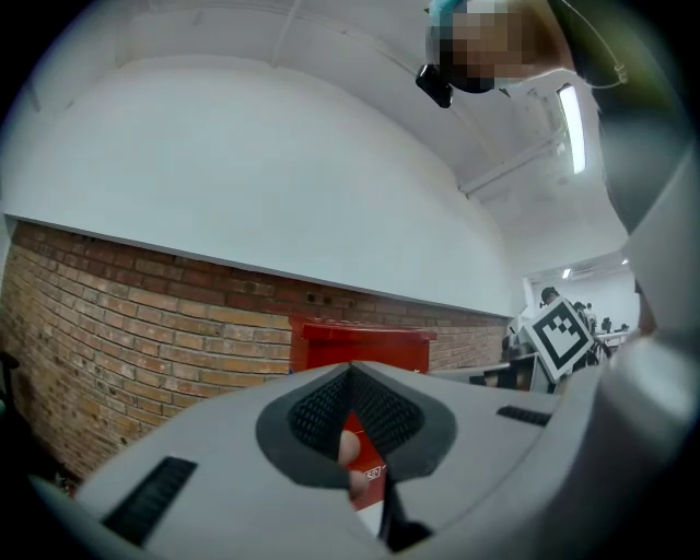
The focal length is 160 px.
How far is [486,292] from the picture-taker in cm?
134.7

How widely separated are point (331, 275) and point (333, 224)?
20.9 cm

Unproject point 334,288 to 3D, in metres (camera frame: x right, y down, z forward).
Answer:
(-0.062, 0.034, 0.746)

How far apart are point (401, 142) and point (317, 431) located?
1.734m

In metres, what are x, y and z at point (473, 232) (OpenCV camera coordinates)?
(1.327, -0.514, 1.451)

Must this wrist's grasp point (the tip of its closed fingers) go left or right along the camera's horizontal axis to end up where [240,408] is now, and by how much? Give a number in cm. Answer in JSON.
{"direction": "left", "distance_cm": 5.5}

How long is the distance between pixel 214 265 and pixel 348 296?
0.584m

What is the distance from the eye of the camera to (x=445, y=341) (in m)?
1.097

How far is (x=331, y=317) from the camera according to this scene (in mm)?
716

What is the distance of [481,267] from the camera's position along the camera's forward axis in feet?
4.578

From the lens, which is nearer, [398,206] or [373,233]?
[373,233]

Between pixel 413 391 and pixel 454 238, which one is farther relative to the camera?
pixel 454 238

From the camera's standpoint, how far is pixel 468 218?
1478mm

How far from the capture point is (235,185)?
0.474 meters

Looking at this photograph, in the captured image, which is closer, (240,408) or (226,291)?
(240,408)

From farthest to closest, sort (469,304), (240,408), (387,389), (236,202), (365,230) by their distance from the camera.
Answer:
(469,304)
(365,230)
(236,202)
(387,389)
(240,408)

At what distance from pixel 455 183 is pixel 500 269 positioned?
136.5 centimetres

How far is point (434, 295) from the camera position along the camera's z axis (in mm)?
882

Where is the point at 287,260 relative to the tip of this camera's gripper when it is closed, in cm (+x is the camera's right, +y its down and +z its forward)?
(-21.0, -12.0, 41.6)

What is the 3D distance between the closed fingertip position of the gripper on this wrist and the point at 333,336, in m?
0.174

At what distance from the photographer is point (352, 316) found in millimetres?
765

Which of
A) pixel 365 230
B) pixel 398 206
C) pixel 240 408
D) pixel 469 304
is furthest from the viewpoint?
pixel 469 304

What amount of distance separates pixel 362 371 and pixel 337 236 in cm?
59.3

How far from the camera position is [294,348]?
0.352m

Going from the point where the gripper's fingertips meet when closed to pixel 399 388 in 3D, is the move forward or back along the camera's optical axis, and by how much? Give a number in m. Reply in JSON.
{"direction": "back", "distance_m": 0.039}

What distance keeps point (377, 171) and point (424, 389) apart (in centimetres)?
107.2

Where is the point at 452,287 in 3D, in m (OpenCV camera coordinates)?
(0.711, 0.042, 1.003)
